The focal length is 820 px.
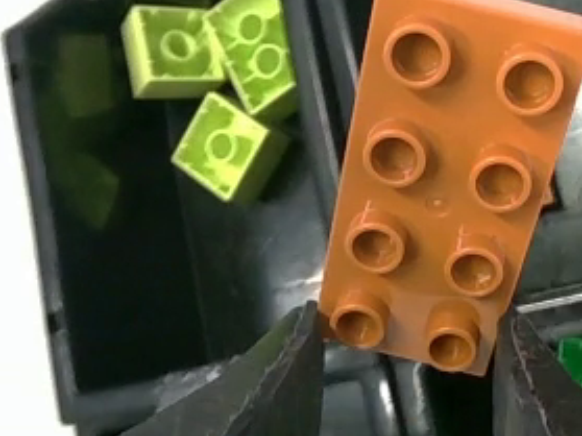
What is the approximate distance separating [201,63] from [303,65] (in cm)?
9.7

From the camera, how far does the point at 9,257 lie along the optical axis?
416 mm

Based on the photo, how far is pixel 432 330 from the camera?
0.14 metres

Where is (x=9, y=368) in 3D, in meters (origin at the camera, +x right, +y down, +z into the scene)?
(-0.131, 0.071, 0.415)

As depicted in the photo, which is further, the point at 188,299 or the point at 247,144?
the point at 188,299

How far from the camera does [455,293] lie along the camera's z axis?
135 millimetres

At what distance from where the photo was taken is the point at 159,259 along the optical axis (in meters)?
0.34

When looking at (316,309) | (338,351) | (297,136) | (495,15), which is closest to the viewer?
(495,15)

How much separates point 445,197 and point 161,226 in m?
0.23

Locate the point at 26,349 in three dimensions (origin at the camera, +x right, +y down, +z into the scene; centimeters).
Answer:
(-12.2, 6.2, 41.1)

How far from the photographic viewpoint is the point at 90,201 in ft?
1.05

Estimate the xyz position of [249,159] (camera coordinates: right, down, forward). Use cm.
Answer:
(-1.5, -2.2, 32.1)

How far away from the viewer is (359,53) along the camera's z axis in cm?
25.2

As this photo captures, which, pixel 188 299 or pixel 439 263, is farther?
pixel 188 299

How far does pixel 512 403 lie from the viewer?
0.322 feet

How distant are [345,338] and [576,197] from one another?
0.17 meters

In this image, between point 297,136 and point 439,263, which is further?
point 297,136

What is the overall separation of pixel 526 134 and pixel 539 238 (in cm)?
18.1

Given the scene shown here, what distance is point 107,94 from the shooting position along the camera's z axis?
343mm

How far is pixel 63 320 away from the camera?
0.964ft

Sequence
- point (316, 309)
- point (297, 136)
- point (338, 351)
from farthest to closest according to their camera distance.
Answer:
point (297, 136) → point (338, 351) → point (316, 309)

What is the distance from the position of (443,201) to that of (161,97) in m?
0.23

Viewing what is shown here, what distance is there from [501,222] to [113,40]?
25.8 centimetres
